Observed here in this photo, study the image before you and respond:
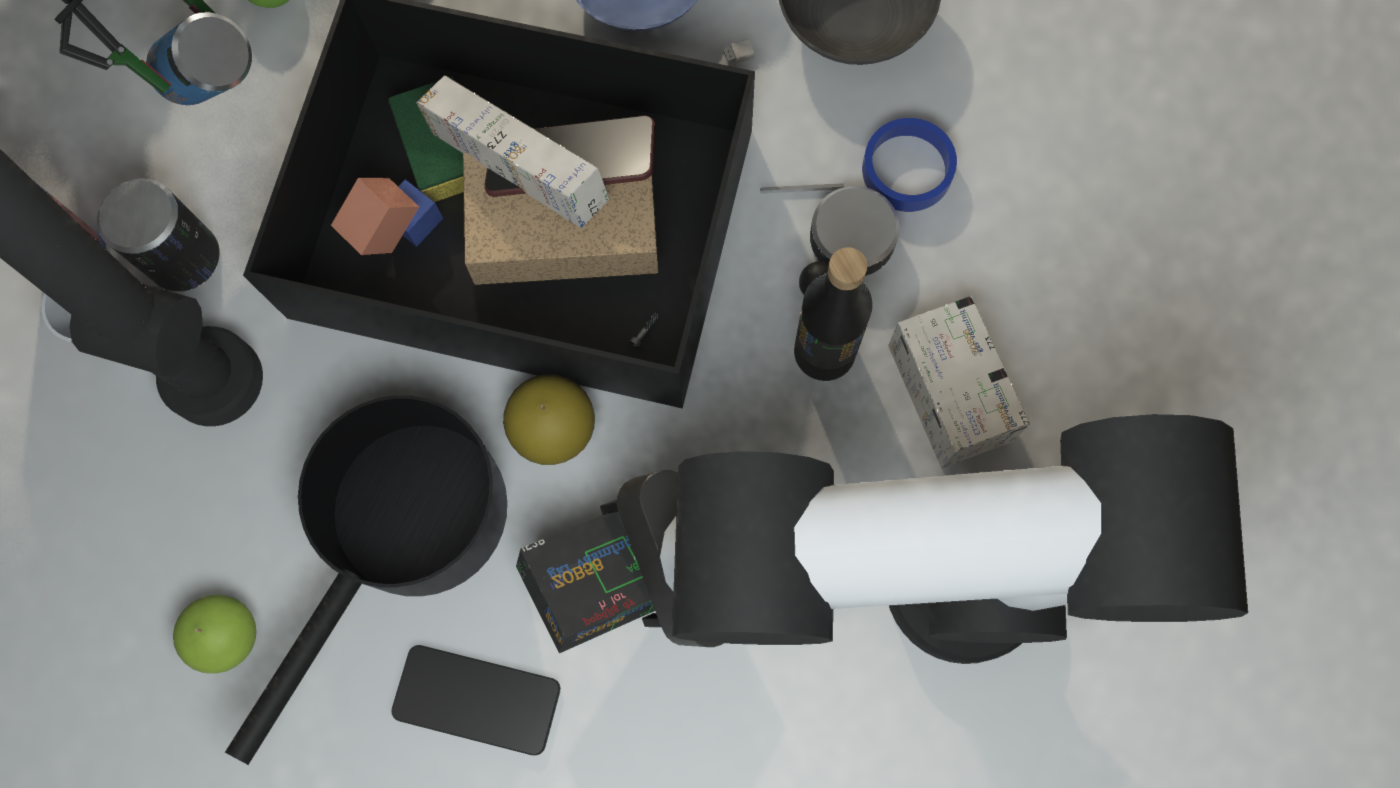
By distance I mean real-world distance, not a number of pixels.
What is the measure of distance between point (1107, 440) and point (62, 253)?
721 millimetres

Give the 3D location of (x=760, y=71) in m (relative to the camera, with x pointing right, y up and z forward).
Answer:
(0.062, 0.333, 1.307)

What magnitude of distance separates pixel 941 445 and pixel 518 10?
0.633 meters

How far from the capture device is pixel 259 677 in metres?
1.153

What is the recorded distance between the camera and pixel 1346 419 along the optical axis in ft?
3.941

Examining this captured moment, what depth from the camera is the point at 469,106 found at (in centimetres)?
115.1

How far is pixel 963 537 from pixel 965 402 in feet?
1.168

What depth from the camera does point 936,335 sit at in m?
1.153

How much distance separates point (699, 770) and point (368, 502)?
15.51 inches

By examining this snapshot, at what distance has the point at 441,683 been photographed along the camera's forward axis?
1141 millimetres

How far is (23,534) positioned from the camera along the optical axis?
1191 millimetres

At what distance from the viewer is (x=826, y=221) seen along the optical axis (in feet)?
4.018

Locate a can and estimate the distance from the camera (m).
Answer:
(855, 226), 1.223 m

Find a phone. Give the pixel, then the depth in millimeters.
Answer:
(476,700), 1137 millimeters

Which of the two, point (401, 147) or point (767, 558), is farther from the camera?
point (401, 147)

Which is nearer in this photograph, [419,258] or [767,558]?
[767,558]

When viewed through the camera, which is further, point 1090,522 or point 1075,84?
point 1075,84

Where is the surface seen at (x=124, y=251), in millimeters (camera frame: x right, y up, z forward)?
(-523, 129, 1150)

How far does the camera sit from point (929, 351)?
1149 mm
